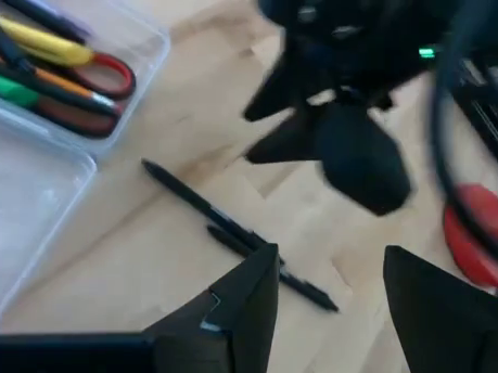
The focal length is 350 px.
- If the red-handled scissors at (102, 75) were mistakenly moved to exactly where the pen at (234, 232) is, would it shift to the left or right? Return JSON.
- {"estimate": "right"}
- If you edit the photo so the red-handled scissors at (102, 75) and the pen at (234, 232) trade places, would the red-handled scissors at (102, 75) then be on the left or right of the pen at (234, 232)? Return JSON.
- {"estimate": "right"}
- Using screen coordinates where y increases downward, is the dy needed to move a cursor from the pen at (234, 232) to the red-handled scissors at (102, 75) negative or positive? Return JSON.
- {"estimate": "negative"}
